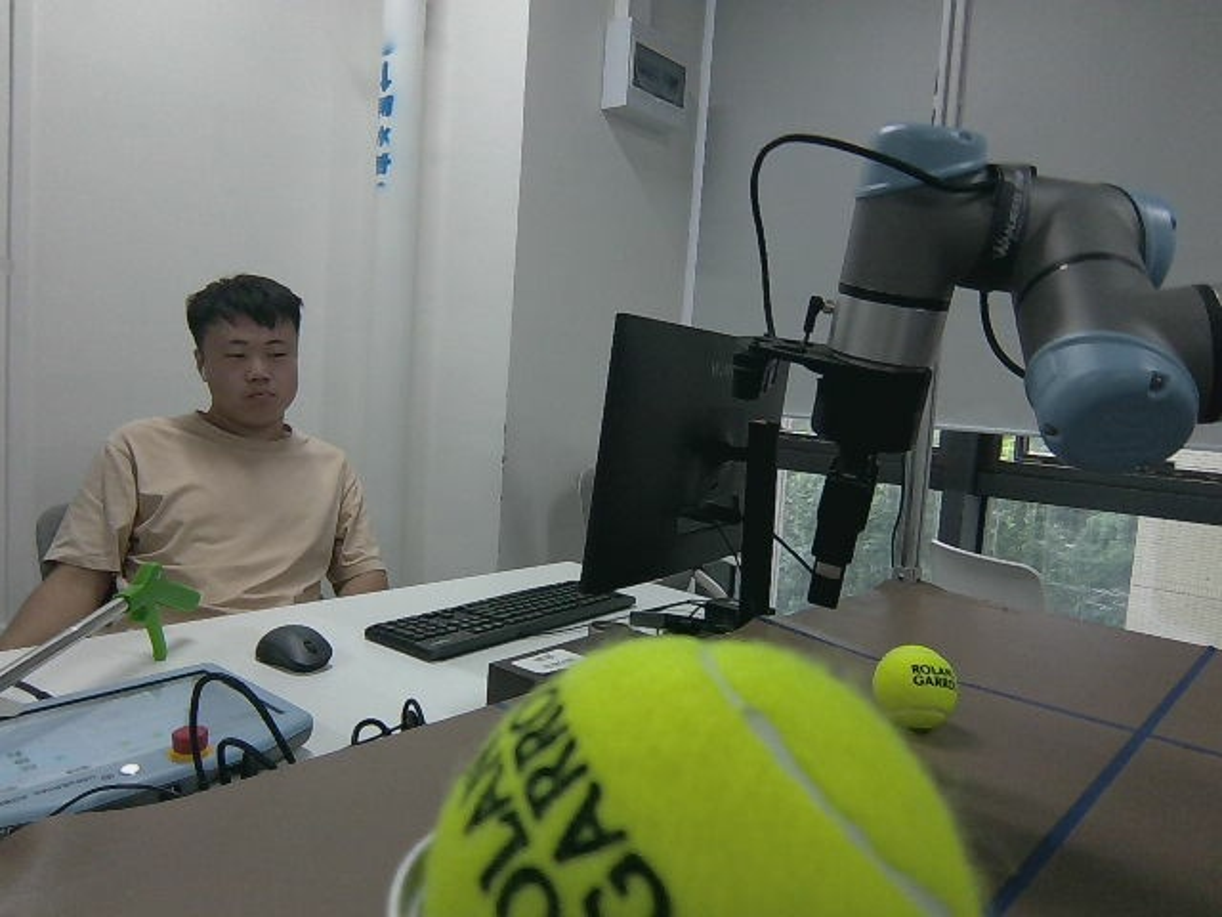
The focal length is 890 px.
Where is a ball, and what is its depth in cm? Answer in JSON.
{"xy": [680, 774], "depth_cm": 9.2}
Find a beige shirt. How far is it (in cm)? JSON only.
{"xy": [243, 520], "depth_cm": 158.7}
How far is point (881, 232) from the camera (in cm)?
56.3
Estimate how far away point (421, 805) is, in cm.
55.6
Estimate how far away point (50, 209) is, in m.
2.086
